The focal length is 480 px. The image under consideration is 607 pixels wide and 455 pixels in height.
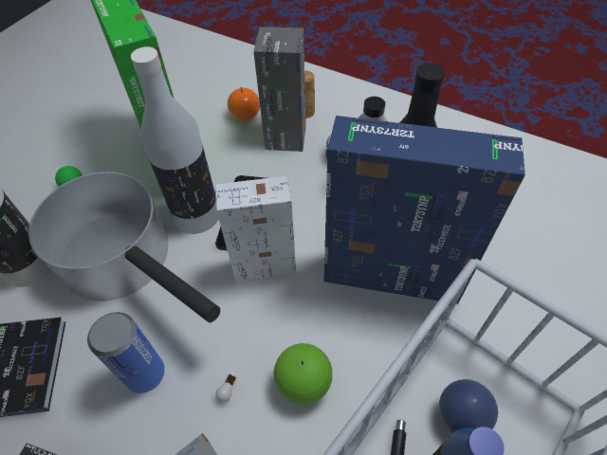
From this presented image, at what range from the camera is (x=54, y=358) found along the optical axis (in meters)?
0.646

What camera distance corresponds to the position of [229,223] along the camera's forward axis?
0.598m

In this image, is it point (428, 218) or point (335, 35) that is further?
point (335, 35)

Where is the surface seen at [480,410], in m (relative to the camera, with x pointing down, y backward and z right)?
(0.205, -0.541, 0.198)

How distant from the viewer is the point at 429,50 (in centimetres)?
254.0

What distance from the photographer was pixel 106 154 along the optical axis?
87.9 centimetres

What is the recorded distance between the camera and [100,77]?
1014mm

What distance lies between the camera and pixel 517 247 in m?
0.743

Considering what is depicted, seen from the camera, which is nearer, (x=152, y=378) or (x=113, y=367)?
(x=113, y=367)

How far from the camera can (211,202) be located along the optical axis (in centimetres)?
74.1

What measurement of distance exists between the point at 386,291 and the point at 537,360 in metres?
0.215

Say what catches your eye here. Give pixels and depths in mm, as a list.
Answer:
- ball (468, 406): 544 mm
- pot (103, 231): 773 mm
- box (257, 227): 614 mm
- can (126, 352): 527 mm

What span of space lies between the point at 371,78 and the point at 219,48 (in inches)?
58.71

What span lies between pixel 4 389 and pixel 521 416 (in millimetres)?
651

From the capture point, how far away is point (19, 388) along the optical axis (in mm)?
615

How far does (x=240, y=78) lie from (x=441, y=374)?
0.698 metres

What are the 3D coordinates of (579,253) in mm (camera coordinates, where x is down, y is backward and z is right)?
(40, -735, 421)

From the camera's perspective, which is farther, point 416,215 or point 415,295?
point 415,295
